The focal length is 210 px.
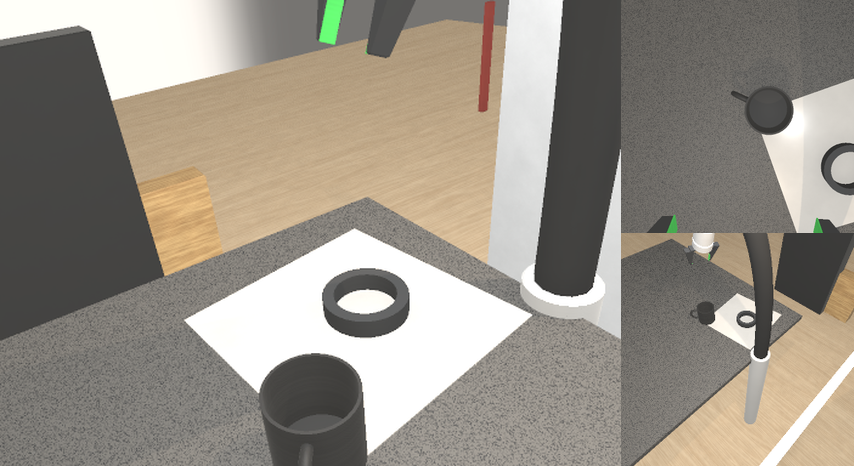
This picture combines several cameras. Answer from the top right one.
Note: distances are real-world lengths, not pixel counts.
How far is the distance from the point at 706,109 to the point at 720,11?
0.688 ft

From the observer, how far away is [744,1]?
44.2 centimetres

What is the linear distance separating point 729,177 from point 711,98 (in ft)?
0.593

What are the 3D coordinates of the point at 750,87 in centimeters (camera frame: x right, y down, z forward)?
(2.8, -6.2, 45.4)

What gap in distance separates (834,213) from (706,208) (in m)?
0.282

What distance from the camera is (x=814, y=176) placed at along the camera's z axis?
449 mm

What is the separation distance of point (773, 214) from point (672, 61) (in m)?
0.405

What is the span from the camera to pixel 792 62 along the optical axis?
0.439m

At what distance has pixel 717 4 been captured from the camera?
17.70 inches

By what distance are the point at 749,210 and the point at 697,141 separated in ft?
0.634

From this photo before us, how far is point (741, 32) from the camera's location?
0.447m

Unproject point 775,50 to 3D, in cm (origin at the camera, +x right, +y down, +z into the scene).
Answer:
(8.0, -13.8, 44.1)

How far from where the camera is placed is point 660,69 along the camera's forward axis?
476 mm

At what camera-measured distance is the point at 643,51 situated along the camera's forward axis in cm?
47.7

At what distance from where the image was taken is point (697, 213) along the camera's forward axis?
49.0 centimetres

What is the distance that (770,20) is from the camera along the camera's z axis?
43.8 cm

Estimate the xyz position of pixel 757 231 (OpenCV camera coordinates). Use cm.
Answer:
(4.5, 25.9, 47.6)
